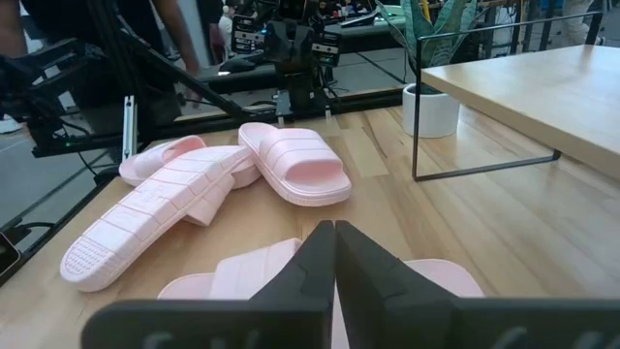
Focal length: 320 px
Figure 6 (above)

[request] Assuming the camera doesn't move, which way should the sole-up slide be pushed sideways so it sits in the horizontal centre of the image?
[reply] right
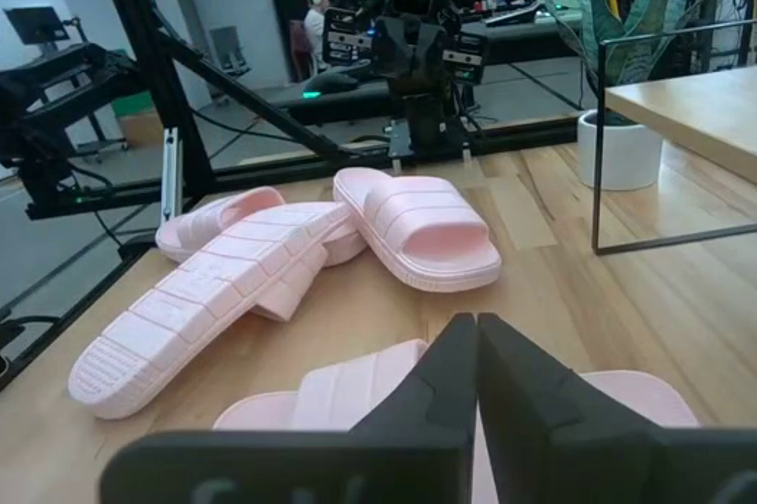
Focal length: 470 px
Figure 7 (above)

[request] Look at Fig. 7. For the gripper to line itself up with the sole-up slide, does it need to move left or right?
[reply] left
